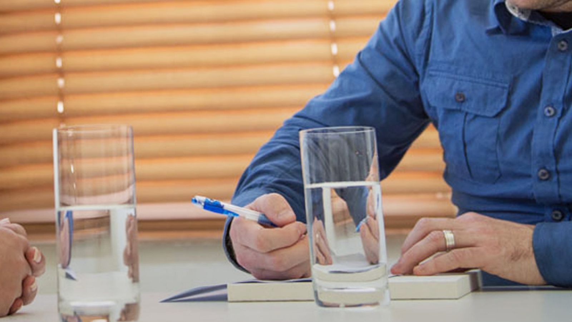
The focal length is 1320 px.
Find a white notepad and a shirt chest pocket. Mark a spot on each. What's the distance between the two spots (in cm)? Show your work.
White notepad: at (396, 288), depth ~ 113.4 cm
Shirt chest pocket: at (468, 123), depth ~ 157.9 cm
Gap across the image ~ 19.8 cm
Depth gap = 157.9 - 113.4 = 44.5 cm
Straight-line distance = sqrt(gap across the image**2 + depth gap**2) = sqrt(19.8**2 + 44.5**2) = 48.7 cm
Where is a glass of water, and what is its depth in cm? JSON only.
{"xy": [96, 223], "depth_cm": 96.8}
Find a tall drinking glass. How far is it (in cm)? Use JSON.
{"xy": [344, 216], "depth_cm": 105.1}
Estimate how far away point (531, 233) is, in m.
1.296
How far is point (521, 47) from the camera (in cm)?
152.9
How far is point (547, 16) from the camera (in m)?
1.541
